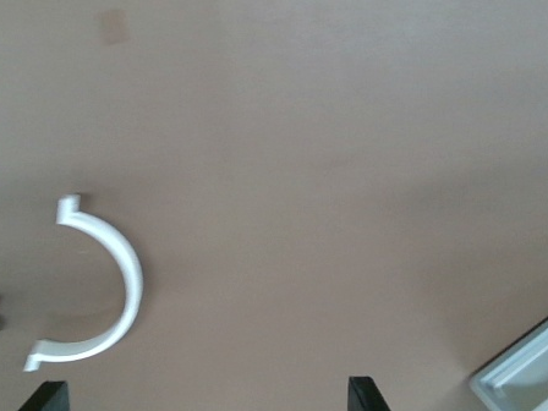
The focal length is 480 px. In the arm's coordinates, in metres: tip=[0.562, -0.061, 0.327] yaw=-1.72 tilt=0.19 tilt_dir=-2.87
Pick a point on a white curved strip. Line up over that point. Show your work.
White curved strip: at (48, 351)
Spot straight below the gripper: (204, 188)
Gap right in the image ~ -0.170 m
Gap up in the image ~ -0.165 m
Image right, in the arm's axes = (cos(yaw), sin(yaw)) = (cos(-1.72), sin(-1.72)) = (-0.149, -0.989)
Image up, in the arm's axes = (-sin(yaw), cos(yaw)) = (0.989, -0.149)
Move = gap right * image right + gap up * image up = -0.170 * (-0.149, -0.989) + (-0.165) * (0.989, -0.149) = (-0.138, 0.193) m
New position = tip + move = (0.562, -0.061) + (-0.138, 0.193) = (0.424, 0.132) m
Distance to move = sqrt((-0.138)**2 + 0.193**2) = 0.237 m
Lined up before the move (within 0.02 m)? 0.237 >= 0.02, so no
